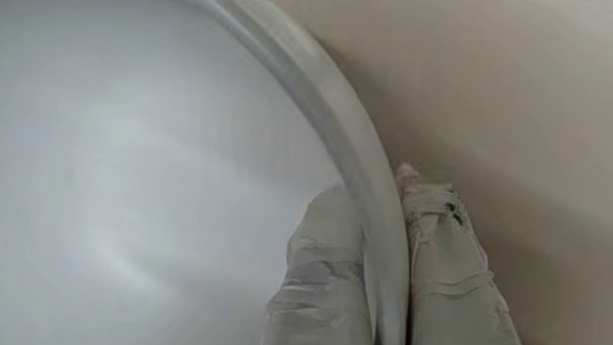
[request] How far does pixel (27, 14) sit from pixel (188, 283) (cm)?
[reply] 6.0 cm
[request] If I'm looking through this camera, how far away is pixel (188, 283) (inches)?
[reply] 5.3 in
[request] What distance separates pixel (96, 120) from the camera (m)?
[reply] 0.128 m
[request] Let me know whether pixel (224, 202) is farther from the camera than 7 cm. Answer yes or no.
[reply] Yes
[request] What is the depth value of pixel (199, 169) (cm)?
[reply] 13.1 cm
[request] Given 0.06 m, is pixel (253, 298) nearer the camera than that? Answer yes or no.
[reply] No
